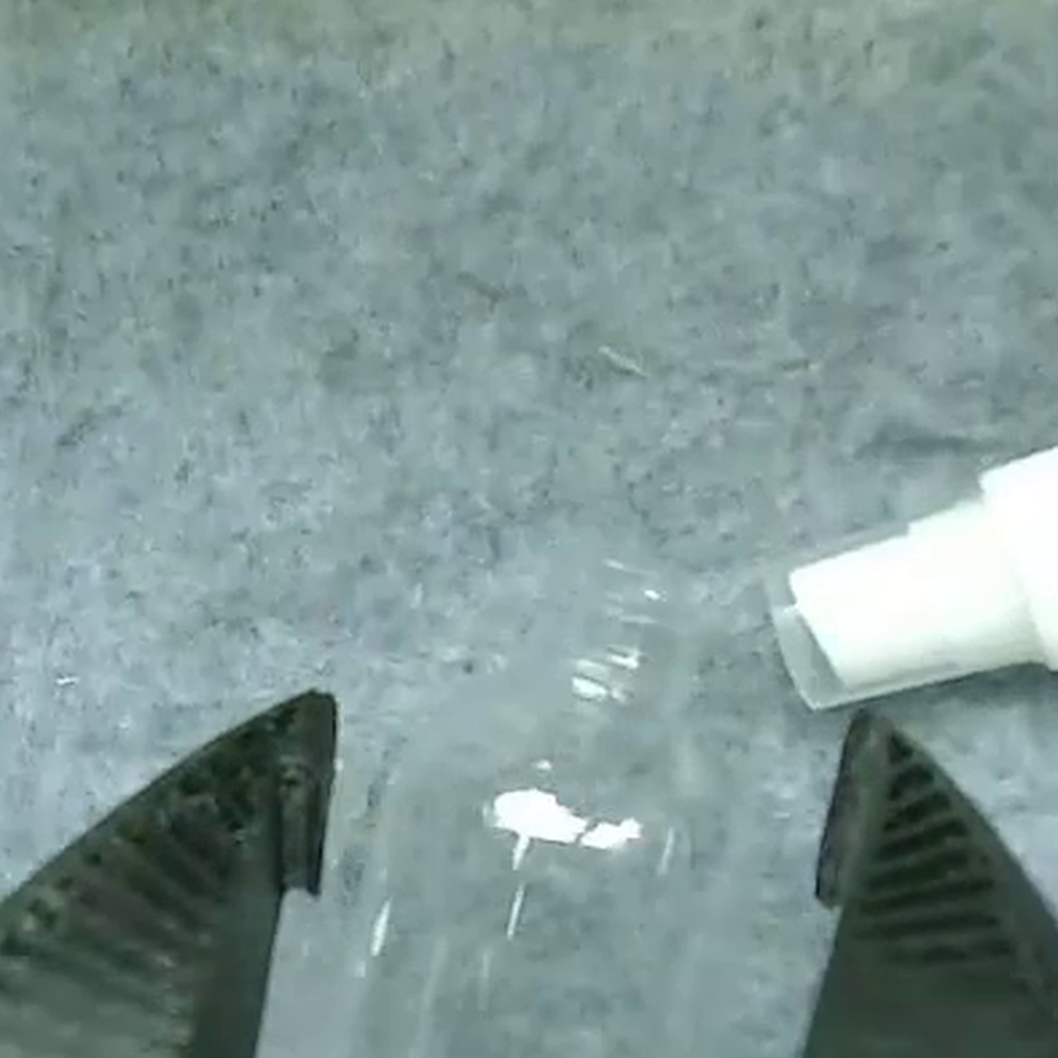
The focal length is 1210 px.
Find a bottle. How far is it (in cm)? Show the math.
Location: (519, 1000)
Edges: (371, 838), (714, 907)
Span in pixels = sqrt((714 - 371)^2 + (907 - 838)^2) = 350 px
True span ≈ 4.5 cm
Depth = focal length * true span / span in pixels = 1210 * 4.5 / 350 = 15.6 cm
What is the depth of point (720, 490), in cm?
14.6
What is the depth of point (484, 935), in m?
0.16
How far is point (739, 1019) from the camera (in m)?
0.14
